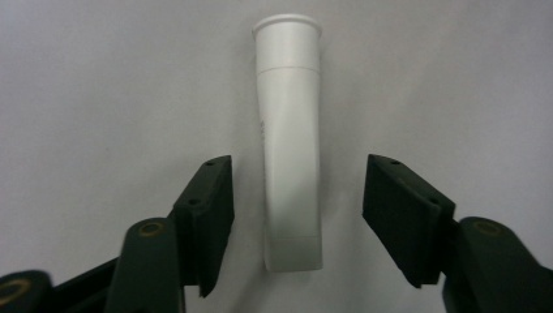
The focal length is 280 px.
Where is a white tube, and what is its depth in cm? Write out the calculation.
Position in the image: (290, 163)
Endpoints: (263, 143), (318, 143)
Apparent size = 318 - 263 = 55 px
Physical size ≈ 1.9 cm
Depth = focal length · physical size / apparent size = 280 · 1.9 / 55 = 9.7 cm
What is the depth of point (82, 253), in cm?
10.7
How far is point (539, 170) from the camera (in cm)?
13.1
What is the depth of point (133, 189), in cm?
11.1
